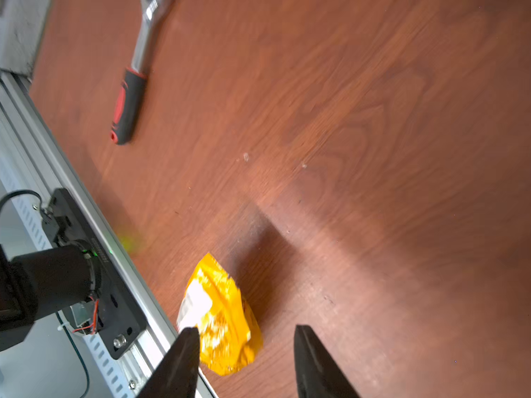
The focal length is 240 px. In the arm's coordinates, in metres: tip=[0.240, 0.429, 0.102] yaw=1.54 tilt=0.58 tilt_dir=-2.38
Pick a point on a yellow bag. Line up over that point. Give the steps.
Yellow bag: pixel (214, 308)
Going straight down, the gripper lands at: (298, 275)
Offset right in the image ≈ -0.037 m
Offset up in the image ≈ -0.007 m
Image right, in the arm's axes = (cos(yaw), sin(yaw)) = (cos(1.54), sin(1.54)) = (0.031, 1.000)
Image up, in the arm's axes = (-sin(yaw), cos(yaw)) = (-1.000, 0.031)
Move = offset right * image right + offset up * image up = -0.037 * (0.031, 1.000) + (-0.007) * (-1.000, 0.031) = (0.006, -0.037) m
Target = tip + move = (0.240, 0.429) + (0.006, -0.037) = (0.246, 0.392) m
Length of the move = sqrt(0.006^2 + (-0.037)^2) = 0.037 m
Lined up already (within 0.02 m)? 0.037 >= 0.02, so no
